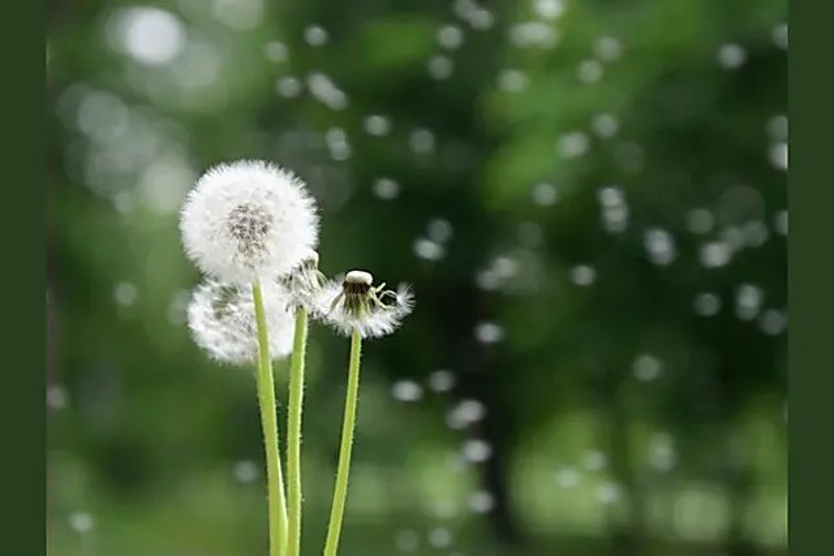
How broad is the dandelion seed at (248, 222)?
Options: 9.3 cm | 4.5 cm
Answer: 4.5 cm
